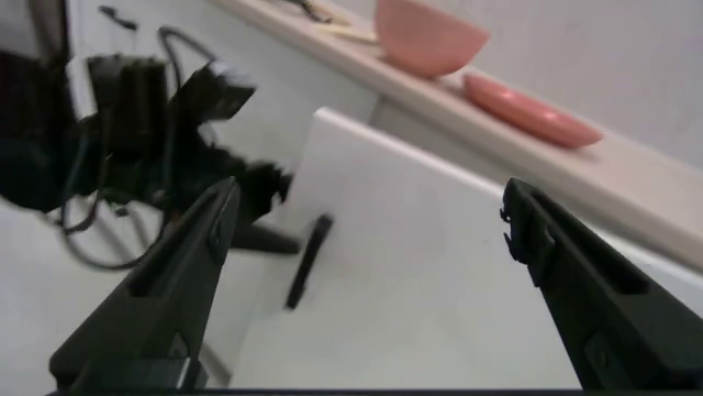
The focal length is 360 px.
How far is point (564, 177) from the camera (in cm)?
28.9
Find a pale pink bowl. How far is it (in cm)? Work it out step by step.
Pixel: (431, 42)
Opposite edges: (375, 20), (469, 60)
Span in pixels = sqrt((469 - 375)**2 + (60 - 20)**2) = 102 px
Actual span ~ 12.0 cm
Distance from the camera = focal length * actual span / span in pixels = 360 * 12.0 / 102 = 42.4 cm
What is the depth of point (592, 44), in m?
0.731
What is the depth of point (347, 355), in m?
0.329
